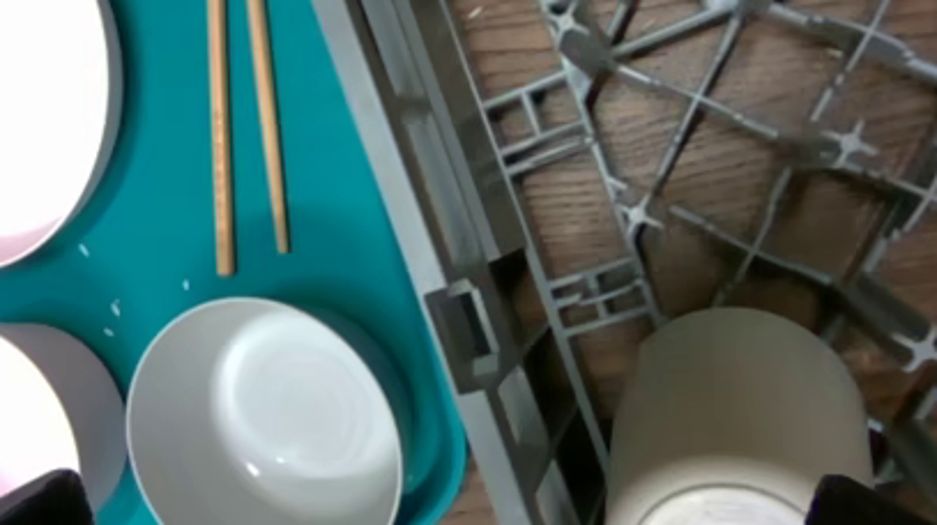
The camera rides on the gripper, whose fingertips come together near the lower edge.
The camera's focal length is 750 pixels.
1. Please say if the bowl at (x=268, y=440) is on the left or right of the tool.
Left
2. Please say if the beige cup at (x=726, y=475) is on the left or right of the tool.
Right
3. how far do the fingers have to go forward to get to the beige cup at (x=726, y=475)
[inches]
2.0 inches
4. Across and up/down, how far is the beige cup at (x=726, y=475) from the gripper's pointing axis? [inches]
2.3 inches right, 1.6 inches down
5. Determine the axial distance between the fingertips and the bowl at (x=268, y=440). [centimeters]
19.4 centimeters
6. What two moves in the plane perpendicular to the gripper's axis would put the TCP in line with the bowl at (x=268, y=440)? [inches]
3.2 inches left, 5.8 inches down
